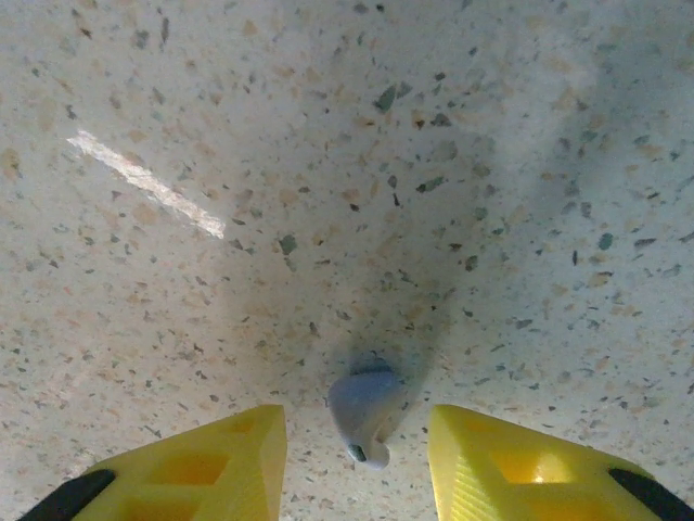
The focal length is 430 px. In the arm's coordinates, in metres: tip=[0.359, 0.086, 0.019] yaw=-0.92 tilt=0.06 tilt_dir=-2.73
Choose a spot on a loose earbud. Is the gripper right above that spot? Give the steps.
Loose earbud: at (364, 417)
Where the gripper would land: (354, 422)
Gap right in the picture ≈ 0.002 m
Gap up in the picture ≈ 0.002 m
Picture right, in the arm's axes = (cos(yaw), sin(yaw)) = (cos(-0.92), sin(-0.92)) = (0.606, -0.796)
Picture up, in the arm's axes = (-sin(yaw), cos(yaw)) = (0.796, 0.606)
Move = gap right × picture right + gap up × picture up = 0.002 × (0.606, -0.796) + 0.002 × (0.796, 0.606) = (0.003, 0.000) m
Goal = tip + move = (0.359, 0.086) + (0.003, 0.000) = (0.362, 0.086) m
Distance to move = √(0.003² + 0.000²) = 0.003 m
Lined up (within 0.02 m)? 0.003 < 0.02, so yes
